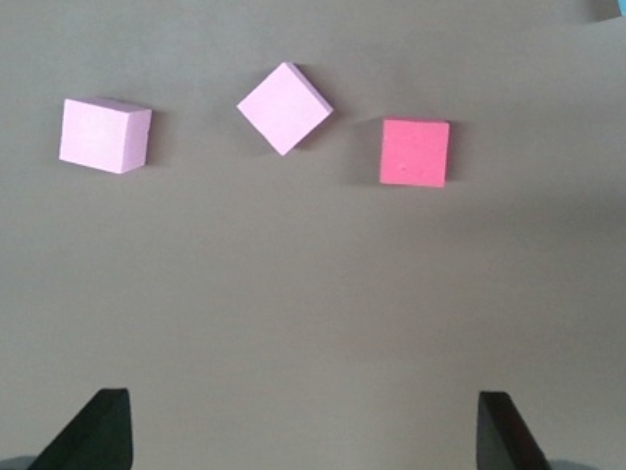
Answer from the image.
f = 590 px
> To move the bright pink block near (415, 143) to the centre of the picture, should it be slid left or right?
left
> When the bright pink block near (415, 143) is dragged toward the photo's centre, which side of it trails, left or right?
right
